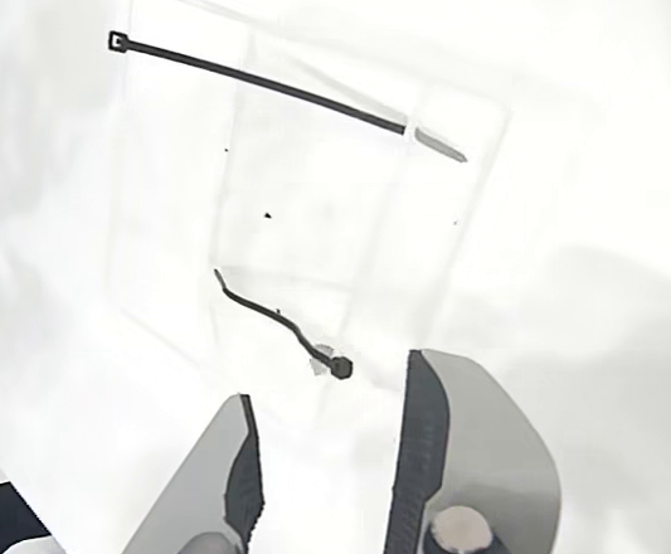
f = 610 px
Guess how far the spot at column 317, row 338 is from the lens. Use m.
0.200 metres

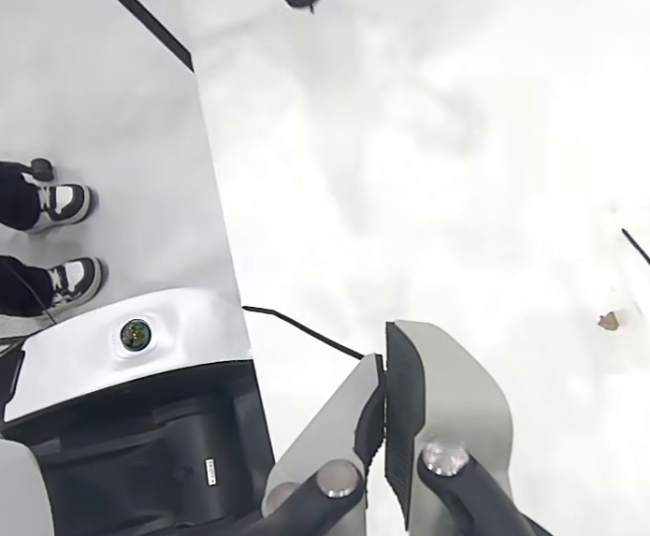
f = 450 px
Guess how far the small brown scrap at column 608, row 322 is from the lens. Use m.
0.247 metres

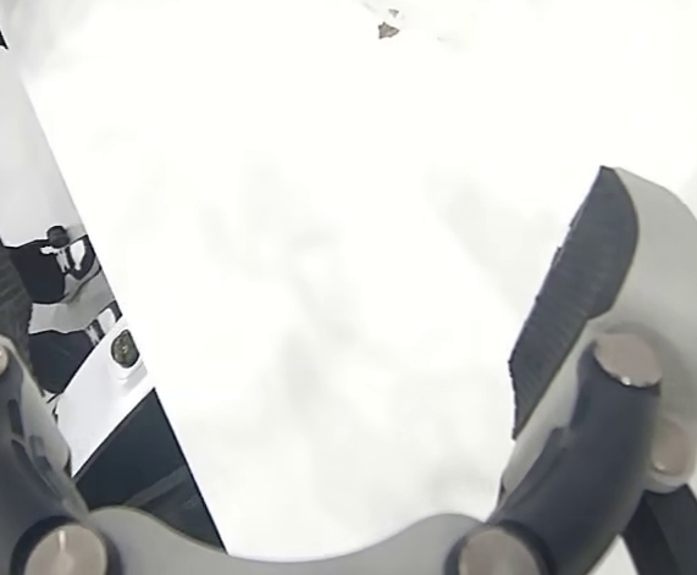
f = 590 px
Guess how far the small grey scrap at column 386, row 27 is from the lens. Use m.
0.238 metres

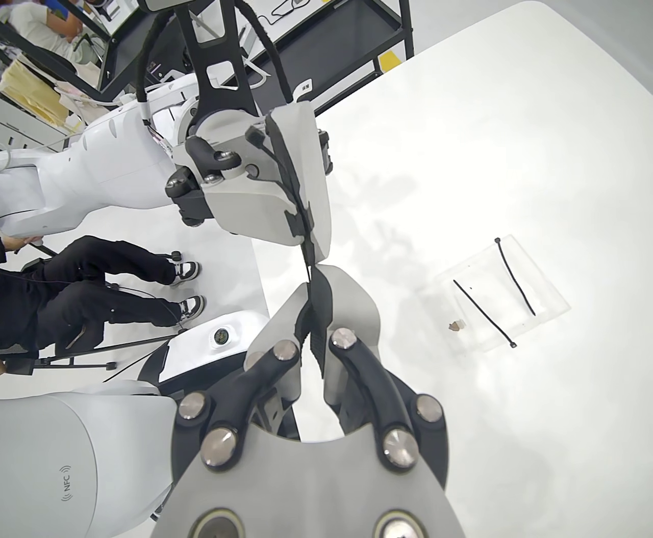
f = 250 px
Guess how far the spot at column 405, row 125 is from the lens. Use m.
0.374 metres

